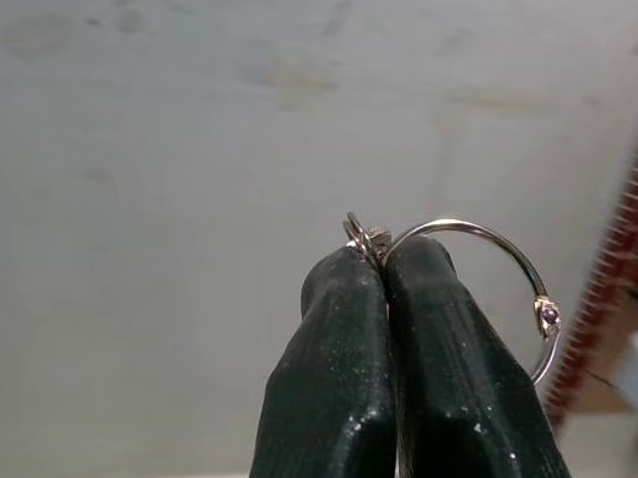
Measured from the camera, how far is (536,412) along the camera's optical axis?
0.195 ft

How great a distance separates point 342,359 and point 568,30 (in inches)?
32.09

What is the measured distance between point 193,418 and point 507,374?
0.876 meters

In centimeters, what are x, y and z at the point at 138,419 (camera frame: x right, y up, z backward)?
(-30.1, -30.2, -84.0)

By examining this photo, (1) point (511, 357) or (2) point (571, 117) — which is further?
(2) point (571, 117)

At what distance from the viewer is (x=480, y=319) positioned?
0.069 m

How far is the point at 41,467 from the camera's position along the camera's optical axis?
2.834 ft

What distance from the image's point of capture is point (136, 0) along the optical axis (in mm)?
589

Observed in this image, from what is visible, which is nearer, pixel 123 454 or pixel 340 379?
pixel 340 379

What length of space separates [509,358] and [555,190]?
0.793 metres

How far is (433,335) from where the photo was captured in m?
0.064

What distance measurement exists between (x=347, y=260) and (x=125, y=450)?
922 millimetres

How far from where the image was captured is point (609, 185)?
77.8 cm

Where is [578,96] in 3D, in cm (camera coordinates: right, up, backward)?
(39.3, 21.7, -73.6)

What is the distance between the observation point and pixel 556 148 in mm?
751

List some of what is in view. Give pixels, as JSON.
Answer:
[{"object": "key ring", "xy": [493, 278]}]

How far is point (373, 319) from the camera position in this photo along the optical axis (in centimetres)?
6.8

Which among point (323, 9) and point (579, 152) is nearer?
point (323, 9)
